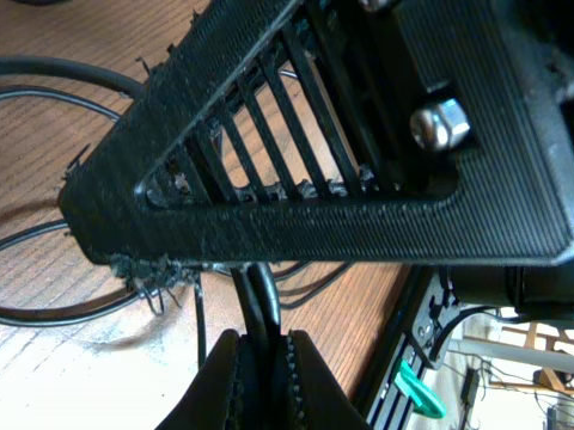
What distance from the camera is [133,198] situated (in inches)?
2.54

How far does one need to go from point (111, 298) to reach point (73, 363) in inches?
1.41

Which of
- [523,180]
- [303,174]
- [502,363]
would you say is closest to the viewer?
[523,180]

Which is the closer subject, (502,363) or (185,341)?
(185,341)

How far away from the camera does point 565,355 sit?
171.2cm

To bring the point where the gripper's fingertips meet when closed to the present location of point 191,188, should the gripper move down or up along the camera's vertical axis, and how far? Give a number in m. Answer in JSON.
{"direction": "up", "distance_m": 0.038}

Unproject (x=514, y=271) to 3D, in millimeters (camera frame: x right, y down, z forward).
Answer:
(203, 51, 355)

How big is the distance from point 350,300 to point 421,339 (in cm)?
8.8

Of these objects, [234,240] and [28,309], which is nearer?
[234,240]

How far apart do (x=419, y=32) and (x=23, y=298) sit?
196 millimetres

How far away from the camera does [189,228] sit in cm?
6.4

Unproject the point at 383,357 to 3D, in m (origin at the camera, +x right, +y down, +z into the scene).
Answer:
(0.085, 0.127, 0.350)

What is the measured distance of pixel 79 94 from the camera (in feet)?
0.65

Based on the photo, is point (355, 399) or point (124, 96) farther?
point (355, 399)

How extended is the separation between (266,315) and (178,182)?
3.9cm

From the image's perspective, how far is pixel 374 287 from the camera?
14.55 inches

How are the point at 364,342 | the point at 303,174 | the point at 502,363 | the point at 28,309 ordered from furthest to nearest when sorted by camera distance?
the point at 502,363
the point at 364,342
the point at 303,174
the point at 28,309

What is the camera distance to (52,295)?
182 millimetres

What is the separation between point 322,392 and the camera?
65mm

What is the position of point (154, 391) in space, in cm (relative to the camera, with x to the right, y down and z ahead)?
(-7.4, 9.9, 21.4)

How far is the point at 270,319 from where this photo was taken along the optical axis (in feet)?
0.30

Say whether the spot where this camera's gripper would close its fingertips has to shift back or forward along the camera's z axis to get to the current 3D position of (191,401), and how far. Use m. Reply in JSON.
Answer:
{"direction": "back", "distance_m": 0.034}

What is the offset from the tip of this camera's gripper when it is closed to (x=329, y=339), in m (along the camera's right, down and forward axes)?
(0.040, 0.068, 0.225)

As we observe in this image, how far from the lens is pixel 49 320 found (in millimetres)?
180

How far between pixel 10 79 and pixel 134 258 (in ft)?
0.55

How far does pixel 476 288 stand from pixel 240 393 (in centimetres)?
36.2

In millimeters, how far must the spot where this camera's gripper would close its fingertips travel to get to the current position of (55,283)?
139
